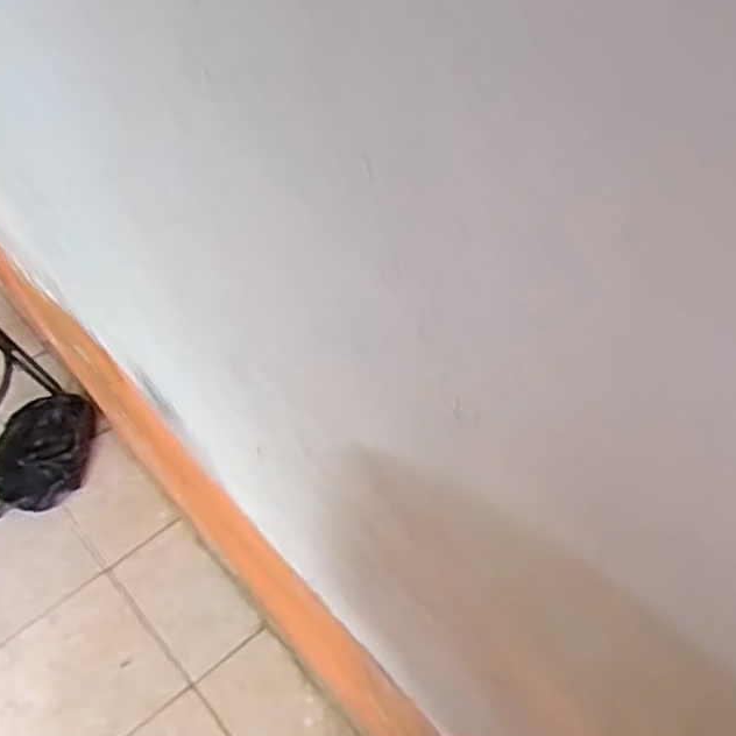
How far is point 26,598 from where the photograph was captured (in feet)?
5.308

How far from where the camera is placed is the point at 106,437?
1808 millimetres

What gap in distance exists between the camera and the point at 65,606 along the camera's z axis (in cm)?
159.3

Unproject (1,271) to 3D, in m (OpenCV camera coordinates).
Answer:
(-0.729, -0.187, 1.740)

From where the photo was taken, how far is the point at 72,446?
71.19 inches

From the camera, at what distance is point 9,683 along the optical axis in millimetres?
1520

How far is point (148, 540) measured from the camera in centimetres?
167.8

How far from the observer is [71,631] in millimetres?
1566

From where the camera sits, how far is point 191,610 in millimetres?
1524

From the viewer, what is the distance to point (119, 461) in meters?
1.786
